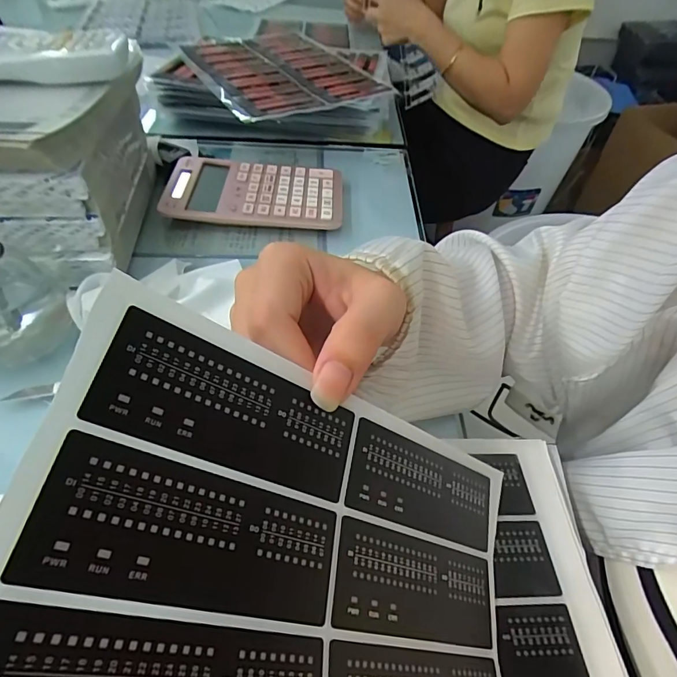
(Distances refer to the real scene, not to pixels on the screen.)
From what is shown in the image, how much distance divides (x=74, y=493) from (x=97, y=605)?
2.7 centimetres

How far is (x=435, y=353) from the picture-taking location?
0.280 m

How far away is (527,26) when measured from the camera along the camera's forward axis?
0.713 metres

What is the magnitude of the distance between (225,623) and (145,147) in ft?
1.537

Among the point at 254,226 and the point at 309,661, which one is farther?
the point at 254,226

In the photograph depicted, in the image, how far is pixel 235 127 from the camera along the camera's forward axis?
54.7 centimetres

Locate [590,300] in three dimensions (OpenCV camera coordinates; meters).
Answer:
(0.149, -0.022, 0.263)

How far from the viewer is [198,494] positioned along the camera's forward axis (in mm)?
134

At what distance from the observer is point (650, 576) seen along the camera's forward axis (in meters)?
0.216

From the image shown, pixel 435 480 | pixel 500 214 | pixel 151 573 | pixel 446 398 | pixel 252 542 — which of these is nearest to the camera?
pixel 151 573

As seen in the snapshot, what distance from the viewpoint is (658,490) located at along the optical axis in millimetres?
208

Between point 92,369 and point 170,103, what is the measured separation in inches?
21.19

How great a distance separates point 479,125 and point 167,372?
36.45 inches

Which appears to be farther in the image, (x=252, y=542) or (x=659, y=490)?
(x=659, y=490)

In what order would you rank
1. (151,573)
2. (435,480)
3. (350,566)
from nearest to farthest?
(151,573) < (350,566) < (435,480)

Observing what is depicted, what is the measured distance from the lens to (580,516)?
0.875ft

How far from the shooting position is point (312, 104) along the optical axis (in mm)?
509

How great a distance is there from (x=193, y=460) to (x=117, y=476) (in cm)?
2.2

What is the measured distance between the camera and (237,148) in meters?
0.551

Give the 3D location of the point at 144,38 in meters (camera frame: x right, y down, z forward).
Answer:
(-0.347, -0.536, 0.796)

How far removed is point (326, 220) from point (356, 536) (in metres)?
0.326

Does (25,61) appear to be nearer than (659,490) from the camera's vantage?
No

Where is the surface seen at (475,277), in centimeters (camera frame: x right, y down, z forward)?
(9.5, -4.2, 31.0)
